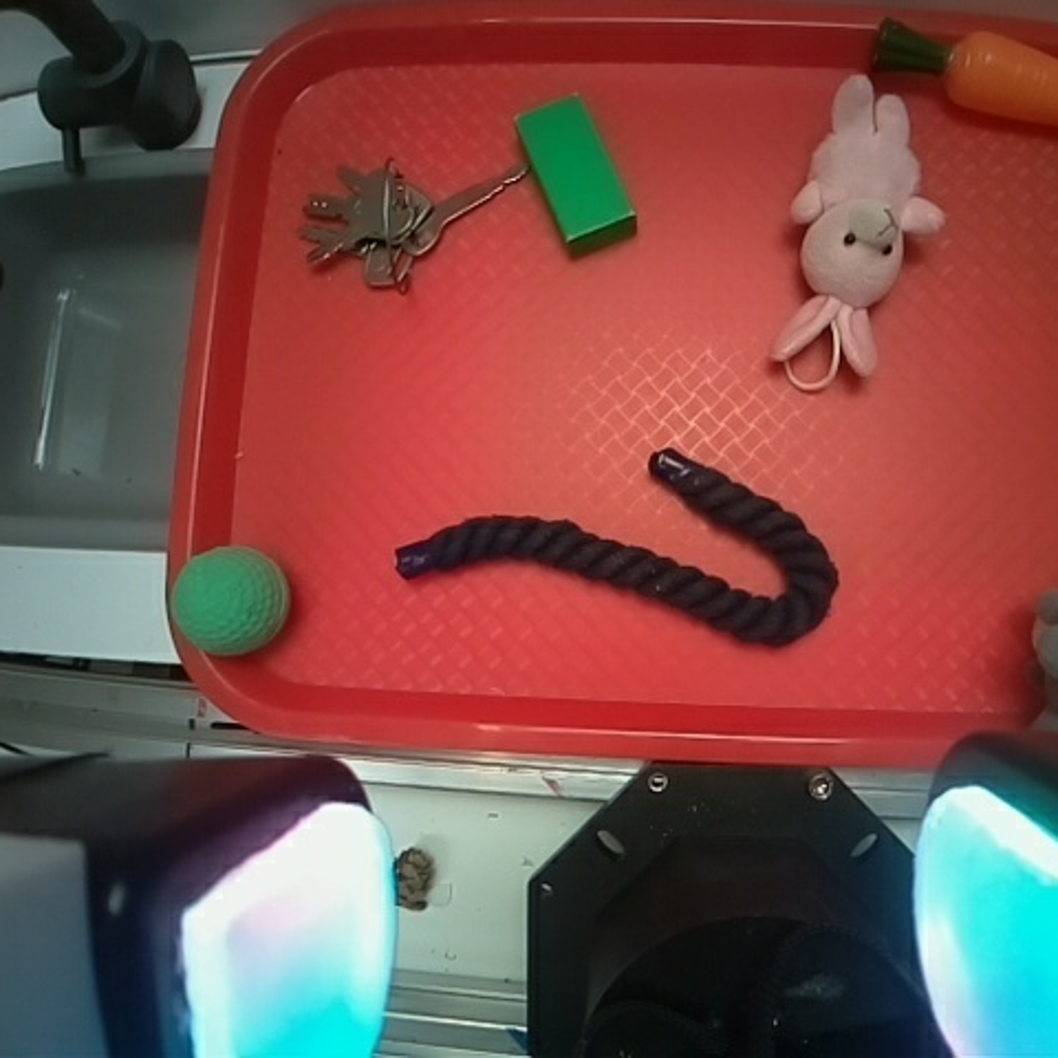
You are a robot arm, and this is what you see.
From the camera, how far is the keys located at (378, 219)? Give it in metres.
0.294 m
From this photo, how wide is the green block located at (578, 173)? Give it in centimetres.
3.1 cm
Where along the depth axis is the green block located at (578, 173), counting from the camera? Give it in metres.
0.283 m
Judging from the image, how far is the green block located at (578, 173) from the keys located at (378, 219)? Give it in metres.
0.085 m
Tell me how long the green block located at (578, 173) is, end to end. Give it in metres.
0.063 m
